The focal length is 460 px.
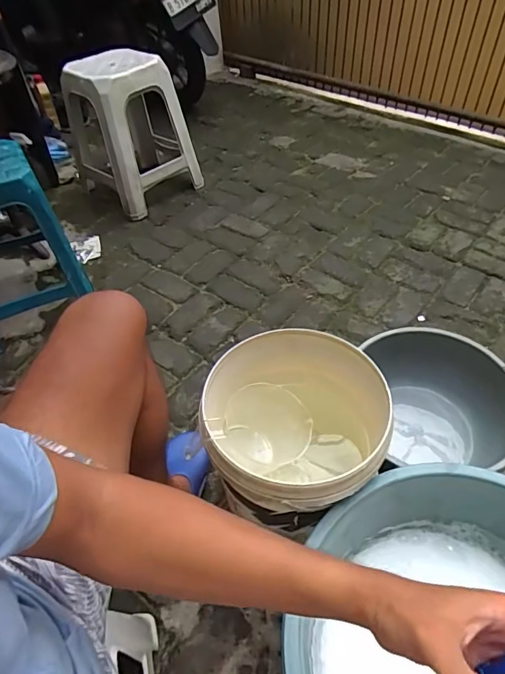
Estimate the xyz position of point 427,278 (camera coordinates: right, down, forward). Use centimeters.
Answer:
(55.4, -18.7, 145.1)

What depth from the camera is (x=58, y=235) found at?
1.18 m

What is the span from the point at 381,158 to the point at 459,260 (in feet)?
2.45

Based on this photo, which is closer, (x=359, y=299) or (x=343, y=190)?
(x=359, y=299)

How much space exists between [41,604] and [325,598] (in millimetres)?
283

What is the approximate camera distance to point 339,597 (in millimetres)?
344

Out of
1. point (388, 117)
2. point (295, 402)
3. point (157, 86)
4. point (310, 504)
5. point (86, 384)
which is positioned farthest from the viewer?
point (388, 117)

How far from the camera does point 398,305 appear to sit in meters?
1.36

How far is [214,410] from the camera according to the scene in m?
0.80

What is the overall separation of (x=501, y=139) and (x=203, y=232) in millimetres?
1531

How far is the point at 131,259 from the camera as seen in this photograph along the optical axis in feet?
5.14

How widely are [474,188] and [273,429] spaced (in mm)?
1548

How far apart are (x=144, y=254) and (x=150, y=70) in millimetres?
615

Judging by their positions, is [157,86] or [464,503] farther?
[157,86]

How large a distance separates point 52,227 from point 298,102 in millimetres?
1928

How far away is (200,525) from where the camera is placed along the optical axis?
38.0 cm

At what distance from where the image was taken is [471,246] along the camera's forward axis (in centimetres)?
154.7

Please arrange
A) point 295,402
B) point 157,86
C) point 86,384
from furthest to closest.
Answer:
1. point 157,86
2. point 295,402
3. point 86,384

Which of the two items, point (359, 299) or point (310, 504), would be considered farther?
point (359, 299)

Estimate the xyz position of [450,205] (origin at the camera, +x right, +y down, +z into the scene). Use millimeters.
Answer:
(758, -502, 1751)

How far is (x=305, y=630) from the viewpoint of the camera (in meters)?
0.65

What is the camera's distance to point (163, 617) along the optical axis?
85.9cm

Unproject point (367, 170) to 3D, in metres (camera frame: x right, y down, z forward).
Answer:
(0.488, -0.707, 1.943)
